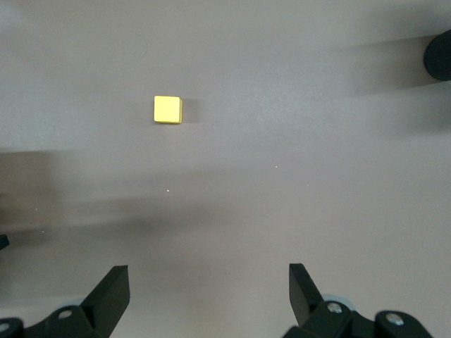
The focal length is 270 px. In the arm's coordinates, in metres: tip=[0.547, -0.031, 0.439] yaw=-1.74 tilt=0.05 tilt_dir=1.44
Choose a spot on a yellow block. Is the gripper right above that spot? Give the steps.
Yellow block: at (168, 105)
Going straight down, the gripper lands at: (230, 173)
Offset right in the picture ≈ -0.120 m
Offset up in the picture ≈ 0.143 m
Picture right, in the arm's axes = (cos(yaw), sin(yaw)) = (cos(-1.74), sin(-1.74)) = (-0.168, -0.986)
Picture up, in the arm's axes = (-sin(yaw), cos(yaw)) = (0.986, -0.168)
Move = offset right × picture right + offset up × picture up = -0.120 × (-0.168, -0.986) + 0.143 × (0.986, -0.168) = (0.161, 0.094) m
Goal = tip + move = (0.547, -0.031) + (0.161, 0.094) = (0.708, 0.063) m
Distance to move = √(0.161² + 0.094²) = 0.186 m
Lined up (within 0.02 m)? 0.186 ≥ 0.02, so no
